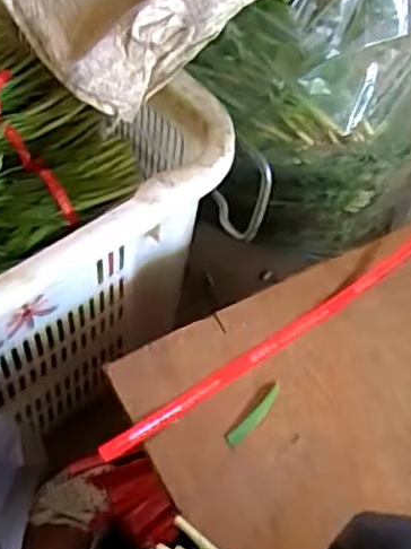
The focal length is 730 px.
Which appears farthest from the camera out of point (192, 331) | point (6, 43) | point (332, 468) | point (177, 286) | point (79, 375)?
point (177, 286)

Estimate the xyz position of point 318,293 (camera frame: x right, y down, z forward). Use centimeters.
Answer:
(9.4, 1.4, 61.2)

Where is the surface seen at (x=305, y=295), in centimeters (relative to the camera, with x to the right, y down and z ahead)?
(8.3, 1.6, 61.2)

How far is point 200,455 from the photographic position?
1.728 feet

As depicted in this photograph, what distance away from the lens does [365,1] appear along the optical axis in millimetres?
588

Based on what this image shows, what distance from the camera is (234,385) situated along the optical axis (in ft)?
1.837

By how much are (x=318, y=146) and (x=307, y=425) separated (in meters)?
0.285

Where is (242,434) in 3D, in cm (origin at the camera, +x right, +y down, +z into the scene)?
(2.6, 11.3, 53.7)

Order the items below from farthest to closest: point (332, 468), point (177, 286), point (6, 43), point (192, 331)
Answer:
point (177, 286)
point (6, 43)
point (192, 331)
point (332, 468)

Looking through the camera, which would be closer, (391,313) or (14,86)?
(391,313)

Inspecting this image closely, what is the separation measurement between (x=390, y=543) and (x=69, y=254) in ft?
0.978

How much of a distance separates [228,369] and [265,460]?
0.076 metres

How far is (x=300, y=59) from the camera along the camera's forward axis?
611 mm

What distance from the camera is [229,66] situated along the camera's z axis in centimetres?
66.4

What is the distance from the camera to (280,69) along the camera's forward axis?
2.095 feet

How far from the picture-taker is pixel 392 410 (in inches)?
22.12

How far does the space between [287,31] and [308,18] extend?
0.021 metres

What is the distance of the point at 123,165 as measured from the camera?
2.451 feet

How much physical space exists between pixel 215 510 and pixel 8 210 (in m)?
0.315

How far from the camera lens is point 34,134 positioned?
771 millimetres

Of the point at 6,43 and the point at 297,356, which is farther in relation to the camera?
the point at 6,43

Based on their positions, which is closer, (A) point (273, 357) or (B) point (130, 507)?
(A) point (273, 357)

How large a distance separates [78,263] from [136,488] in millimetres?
309
